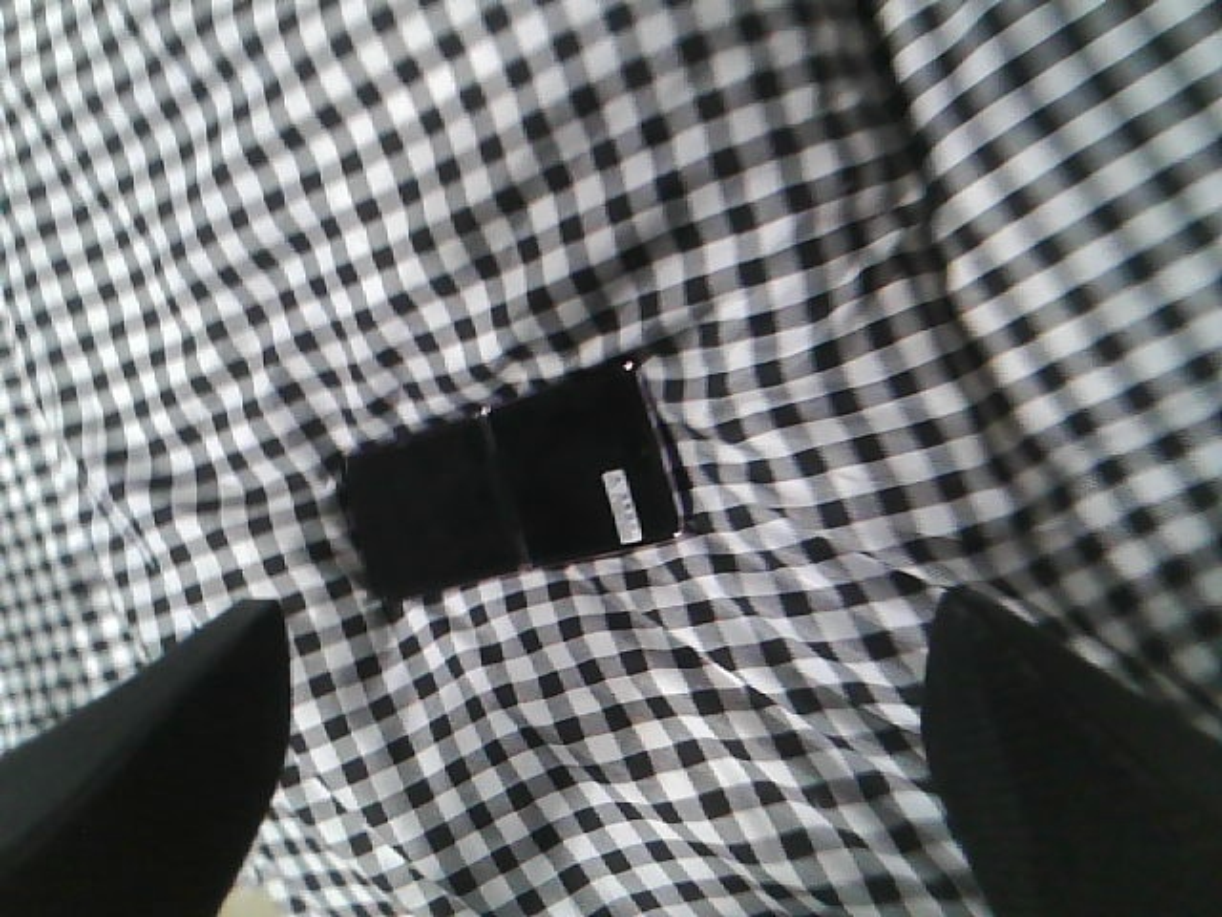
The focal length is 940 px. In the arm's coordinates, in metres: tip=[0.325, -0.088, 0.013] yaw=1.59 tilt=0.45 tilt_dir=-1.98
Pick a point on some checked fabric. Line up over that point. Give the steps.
Checked fabric: pixel (898, 239)
Where the gripper would land: (865, 420)
Error right in the image ≈ 0.000 m
Error up in the image ≈ 0.057 m
Image right, in the arm's axes = (cos(yaw), sin(yaw)) = (cos(1.59), sin(1.59)) = (-0.019, 1.000)
Image up, in the arm's axes = (-sin(yaw), cos(yaw)) = (-1.000, -0.019)
Move = error right · image right + error up · image up = 0.000 · (-0.019, 1.000) + 0.057 · (-1.000, -0.019) = (-0.057, -0.001) m
Goal = tip + move = (0.325, -0.088) + (-0.057, -0.001) = (0.268, -0.089) m
Length of the move = √((-0.057)² + (-0.001)²) = 0.057 m
Lined up to begin with (within 0.02 m)? 0.057 ≥ 0.02, so no
